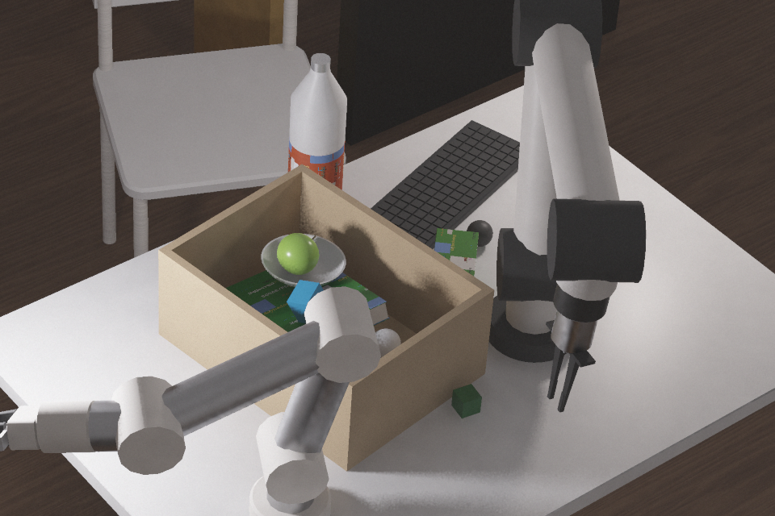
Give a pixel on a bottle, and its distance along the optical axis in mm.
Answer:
(318, 122), 3903 mm

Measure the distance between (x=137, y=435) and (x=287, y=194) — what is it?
75.2 cm

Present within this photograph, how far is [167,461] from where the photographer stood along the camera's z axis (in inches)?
129.00

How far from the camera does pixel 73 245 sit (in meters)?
5.377

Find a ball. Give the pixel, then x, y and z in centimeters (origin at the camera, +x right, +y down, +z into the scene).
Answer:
(482, 230), at (15.1, -4.3, 401.2)

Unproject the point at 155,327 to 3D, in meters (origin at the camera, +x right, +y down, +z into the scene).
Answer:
(-0.354, 0.107, 3.855)

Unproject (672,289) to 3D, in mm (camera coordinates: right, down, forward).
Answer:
(451, 49, 3989)

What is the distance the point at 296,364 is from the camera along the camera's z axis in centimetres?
331.6

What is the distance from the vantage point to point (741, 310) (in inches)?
155.92

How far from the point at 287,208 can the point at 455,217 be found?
1.014 ft

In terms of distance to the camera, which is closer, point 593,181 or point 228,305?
point 593,181

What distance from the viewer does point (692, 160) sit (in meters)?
5.716

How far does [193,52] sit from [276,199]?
6.903ft

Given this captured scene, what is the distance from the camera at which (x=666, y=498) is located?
16.102 feet

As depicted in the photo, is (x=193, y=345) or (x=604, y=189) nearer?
(x=604, y=189)

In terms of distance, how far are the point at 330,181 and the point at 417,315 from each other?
28.6 centimetres

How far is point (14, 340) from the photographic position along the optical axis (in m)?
3.816

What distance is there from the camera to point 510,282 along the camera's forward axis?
3755 mm

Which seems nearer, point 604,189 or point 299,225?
point 604,189
